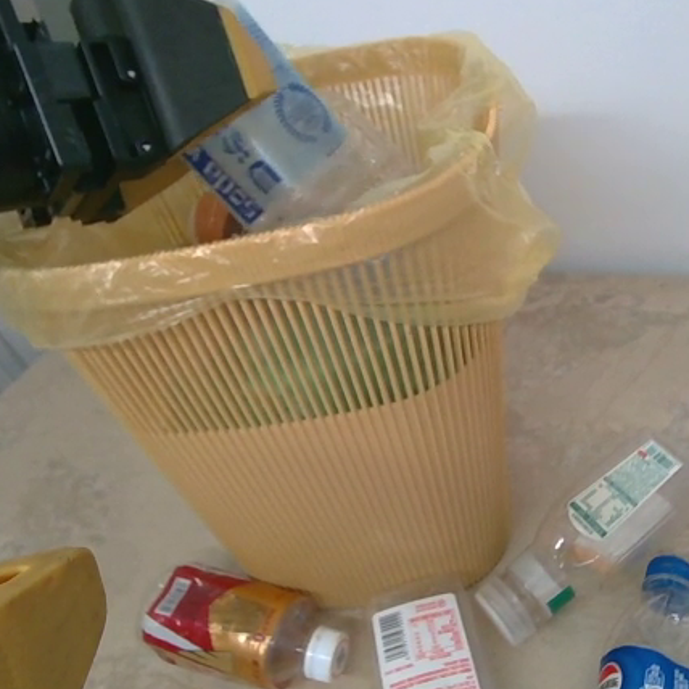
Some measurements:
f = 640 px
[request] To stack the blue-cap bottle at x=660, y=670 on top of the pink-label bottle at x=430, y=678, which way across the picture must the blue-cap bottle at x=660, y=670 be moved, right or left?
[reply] Left
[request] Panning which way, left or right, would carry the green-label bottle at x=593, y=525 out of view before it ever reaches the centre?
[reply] Left
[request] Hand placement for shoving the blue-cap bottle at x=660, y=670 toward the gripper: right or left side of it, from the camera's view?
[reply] Right
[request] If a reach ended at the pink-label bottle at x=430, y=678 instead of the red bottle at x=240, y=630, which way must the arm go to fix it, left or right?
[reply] Left
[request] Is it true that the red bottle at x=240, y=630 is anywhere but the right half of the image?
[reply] Yes
